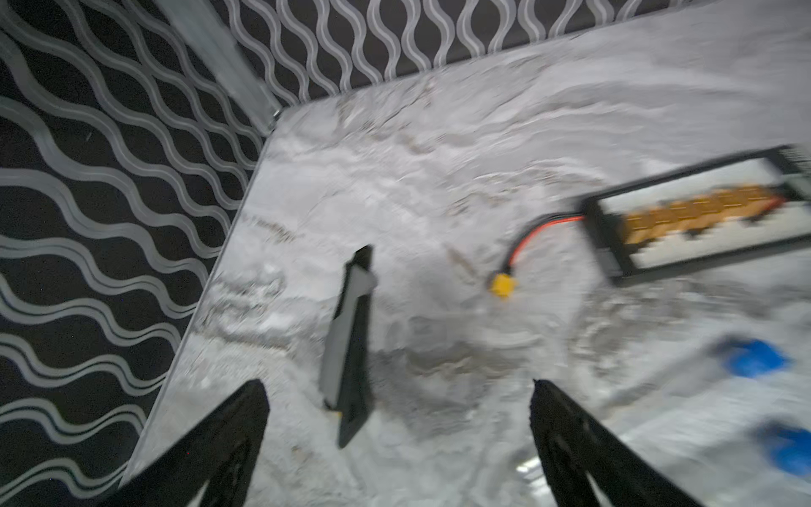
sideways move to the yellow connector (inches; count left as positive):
-3.2
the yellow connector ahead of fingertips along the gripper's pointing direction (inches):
4.8
